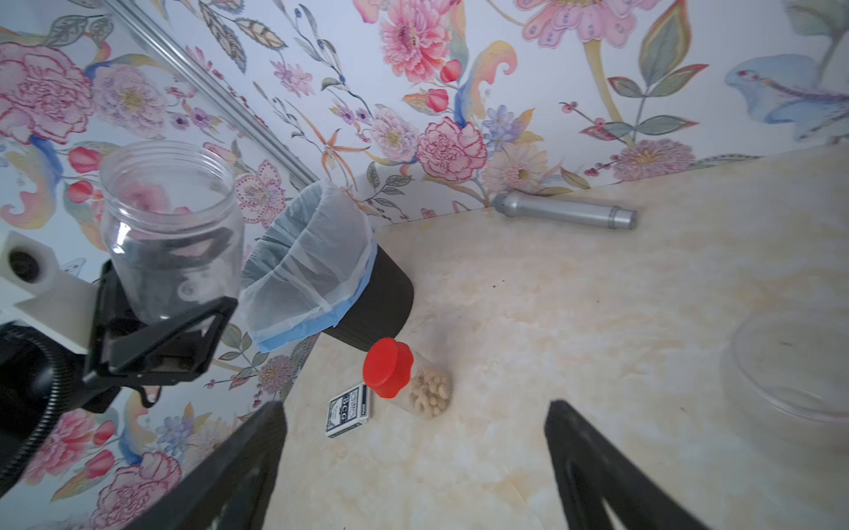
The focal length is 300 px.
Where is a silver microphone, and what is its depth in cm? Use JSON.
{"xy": [514, 203], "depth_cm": 54.4}
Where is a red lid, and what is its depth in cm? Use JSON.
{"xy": [387, 365], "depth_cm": 39.3}
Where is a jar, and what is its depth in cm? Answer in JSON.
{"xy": [172, 225], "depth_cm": 19.2}
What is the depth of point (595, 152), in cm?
44.5
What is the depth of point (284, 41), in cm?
52.2
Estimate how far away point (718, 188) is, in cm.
37.7
